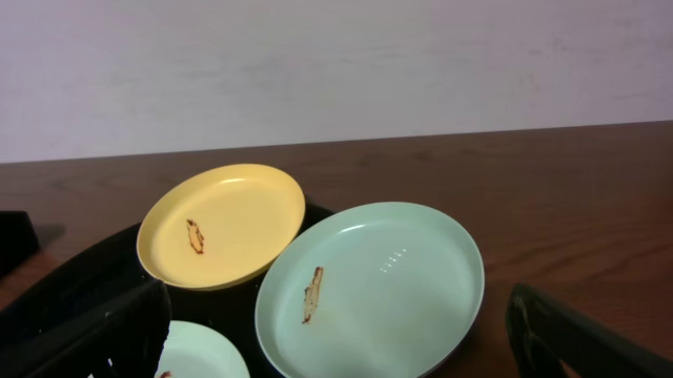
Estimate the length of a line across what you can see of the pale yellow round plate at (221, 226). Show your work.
Actual span: about 17.9 cm
Opposite edges: (143, 267), (300, 188)
Apparent span = sqrt((300 - 143)^2 + (267 - 188)^2) = 176 px
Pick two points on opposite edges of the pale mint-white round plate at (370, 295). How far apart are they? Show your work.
Actual span: about 18.0 cm
Opposite edges: (260, 290), (483, 290)
Apparent span = 483 - 260 = 223 px
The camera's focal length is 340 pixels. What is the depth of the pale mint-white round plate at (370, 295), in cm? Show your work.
Depth = focal length * actual span / apparent span = 340 * 18.0 / 223 = 27.4 cm
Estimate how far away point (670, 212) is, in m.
0.360
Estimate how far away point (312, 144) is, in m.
0.611
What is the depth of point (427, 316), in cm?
27.5
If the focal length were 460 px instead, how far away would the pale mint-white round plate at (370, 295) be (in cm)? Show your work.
Depth = focal length * actual span / apparent span = 460 * 18.0 / 223 = 37.1 cm
